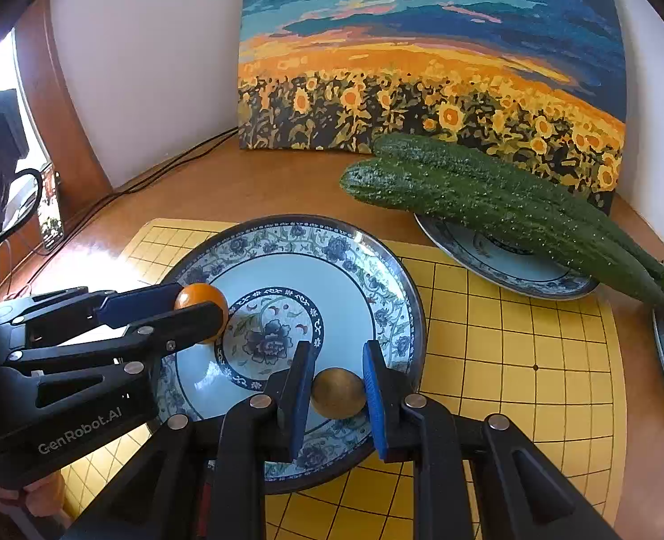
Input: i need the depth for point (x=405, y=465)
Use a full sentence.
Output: From the viewpoint of this photo, point (x=405, y=465) is 10.3 centimeters away.
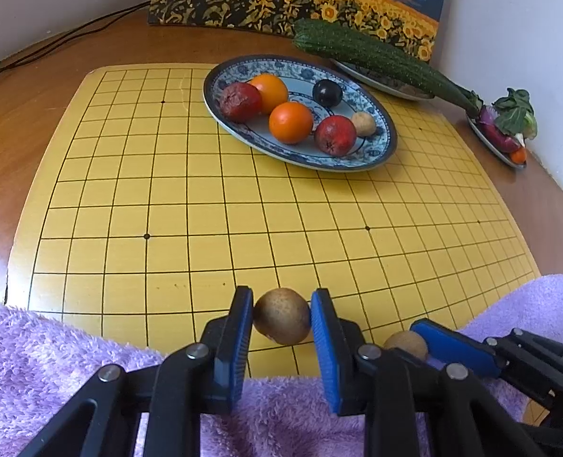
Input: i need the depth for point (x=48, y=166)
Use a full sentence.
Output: From the viewpoint of this photo, point (x=48, y=166) is 15.5 centimeters away.
